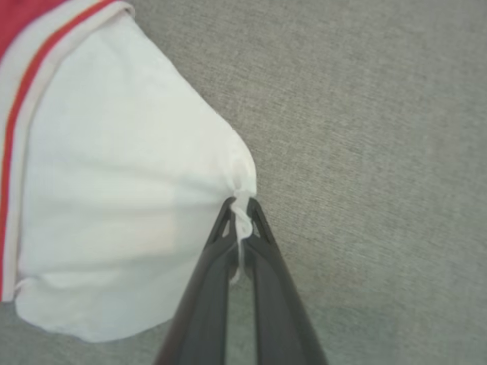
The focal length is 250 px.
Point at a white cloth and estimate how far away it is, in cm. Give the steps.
Pixel: (138, 165)
Edges: (26, 320), (188, 84)
Apparent size = √((188 − 26)² + (320 − 84)²) = 286 px
Physical size ≈ 14.4 cm
Distance = focal length × physical size ÷ apparent size = 250 × 14.4 ÷ 286 = 12.6 cm
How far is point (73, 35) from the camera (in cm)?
12.5
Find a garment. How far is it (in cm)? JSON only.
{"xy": [102, 163], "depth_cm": 12.3}
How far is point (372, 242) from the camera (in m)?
0.12
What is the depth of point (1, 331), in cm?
12.5
